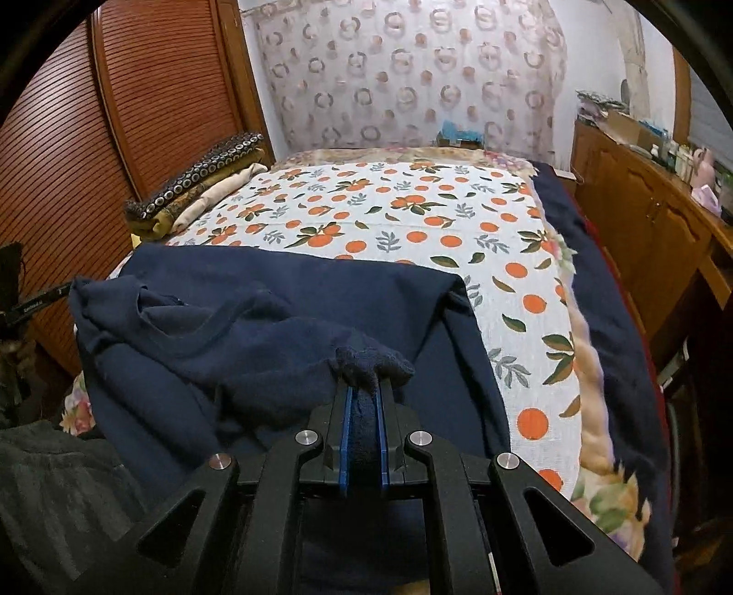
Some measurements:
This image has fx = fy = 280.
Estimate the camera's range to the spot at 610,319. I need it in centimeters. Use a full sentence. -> The spot at 610,319 lies at roughly 38.9 centimeters from the camera.
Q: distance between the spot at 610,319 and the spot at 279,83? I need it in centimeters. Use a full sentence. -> Taking depth into account, the spot at 610,319 and the spot at 279,83 are 246.4 centimeters apart.
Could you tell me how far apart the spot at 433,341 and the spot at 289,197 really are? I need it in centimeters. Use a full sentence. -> The spot at 433,341 and the spot at 289,197 are 32.0 centimeters apart.
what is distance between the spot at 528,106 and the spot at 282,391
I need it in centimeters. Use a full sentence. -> The 3D distance between the spot at 528,106 and the spot at 282,391 comes to 216.9 centimeters.
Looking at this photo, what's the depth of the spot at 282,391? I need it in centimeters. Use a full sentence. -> Seen from the camera, the spot at 282,391 lies at a depth of 11.9 centimeters.
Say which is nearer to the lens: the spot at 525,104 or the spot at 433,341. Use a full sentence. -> Weighing the spot at 525,104 against the spot at 433,341 for camera distance, the nearer is the spot at 433,341.
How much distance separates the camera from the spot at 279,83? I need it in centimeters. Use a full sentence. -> The spot at 279,83 appears at a camera distance of 161.2 centimeters.
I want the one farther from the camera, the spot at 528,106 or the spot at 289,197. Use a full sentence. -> Checking the spot at 528,106 against the spot at 289,197, the farther from the camera turns out to be the spot at 528,106.
